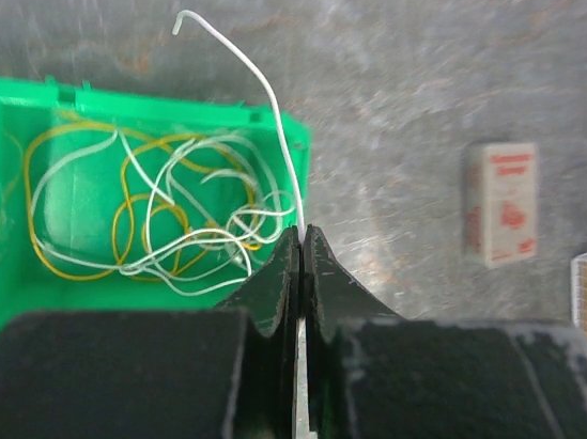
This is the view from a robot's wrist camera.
Prompt: If this photo were rotated 180 degrees, would the sponge box at pixel x=499, y=169 end up right of centre?
Response: no

Prompt: Would nudging the camera leftward bring the sponge box at pixel x=499, y=169 closer to the middle of the view?
Response: no

Prompt: If this image were split down the middle into two tiles, which tile would hold the part of the green tray at pixel x=5, y=283, right or left?
Response: left

